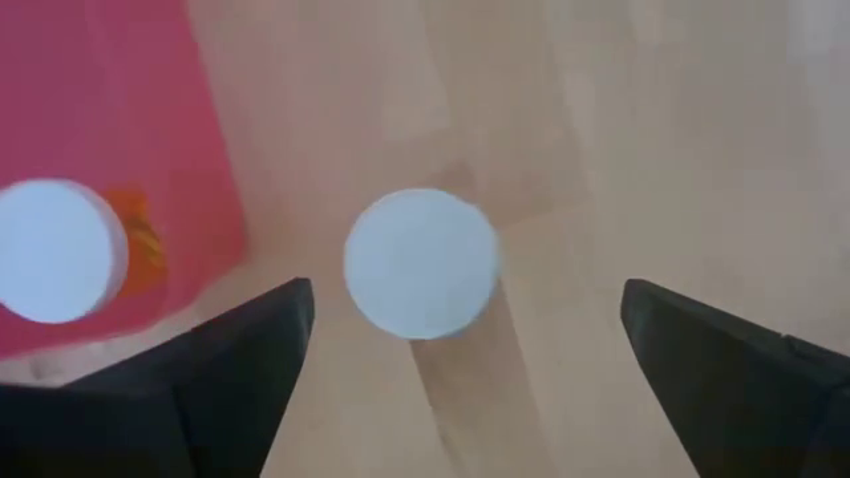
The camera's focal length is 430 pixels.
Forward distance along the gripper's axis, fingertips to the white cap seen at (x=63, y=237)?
around 1.2 inches

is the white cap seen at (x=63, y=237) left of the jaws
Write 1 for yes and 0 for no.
1

